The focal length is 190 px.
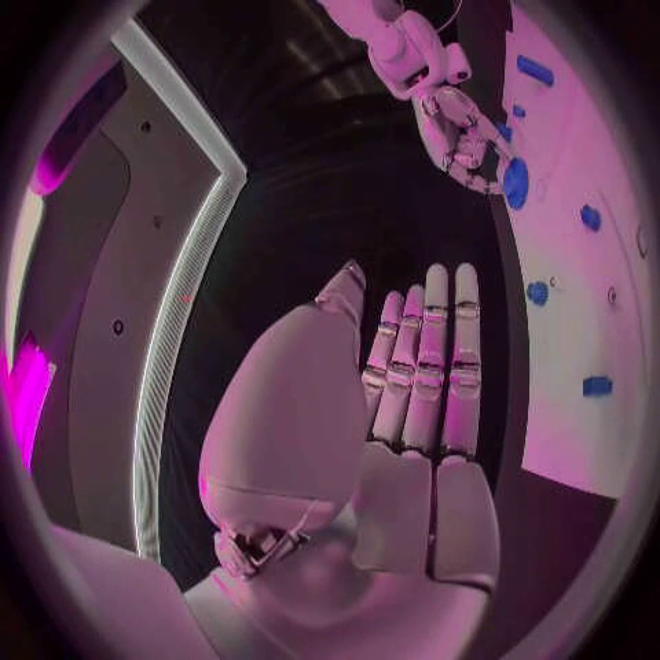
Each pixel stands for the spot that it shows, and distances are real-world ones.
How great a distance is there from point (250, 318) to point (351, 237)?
1.886 ft

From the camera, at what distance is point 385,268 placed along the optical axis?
0.658 meters

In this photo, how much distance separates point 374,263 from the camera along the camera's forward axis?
68.2cm

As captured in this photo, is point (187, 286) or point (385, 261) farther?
point (187, 286)

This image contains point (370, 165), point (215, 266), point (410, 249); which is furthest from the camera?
point (215, 266)

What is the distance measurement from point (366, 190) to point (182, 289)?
4.862 ft

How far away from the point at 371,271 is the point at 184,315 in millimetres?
1415

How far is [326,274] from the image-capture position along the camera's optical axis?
763 millimetres

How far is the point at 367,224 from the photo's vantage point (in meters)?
0.749

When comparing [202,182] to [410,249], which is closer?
[410,249]

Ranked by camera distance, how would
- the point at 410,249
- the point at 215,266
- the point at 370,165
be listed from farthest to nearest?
the point at 215,266
the point at 370,165
the point at 410,249

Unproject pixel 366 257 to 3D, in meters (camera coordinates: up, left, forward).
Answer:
(0.227, -0.133, 0.705)

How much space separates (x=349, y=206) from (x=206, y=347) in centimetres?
103.3

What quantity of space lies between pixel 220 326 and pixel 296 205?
0.729m

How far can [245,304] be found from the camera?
3.064 ft

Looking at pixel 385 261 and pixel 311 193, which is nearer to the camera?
pixel 385 261

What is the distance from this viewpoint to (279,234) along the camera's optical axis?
98.8cm

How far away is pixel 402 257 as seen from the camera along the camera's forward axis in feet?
2.099

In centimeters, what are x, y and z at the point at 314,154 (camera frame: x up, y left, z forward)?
(103.2, 13.6, 113.9)

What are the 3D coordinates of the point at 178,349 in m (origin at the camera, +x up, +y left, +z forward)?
(-0.125, 1.197, 1.147)

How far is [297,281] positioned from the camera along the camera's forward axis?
82.2 centimetres

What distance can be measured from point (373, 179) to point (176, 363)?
165.2cm

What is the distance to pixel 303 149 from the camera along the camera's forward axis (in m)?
1.250
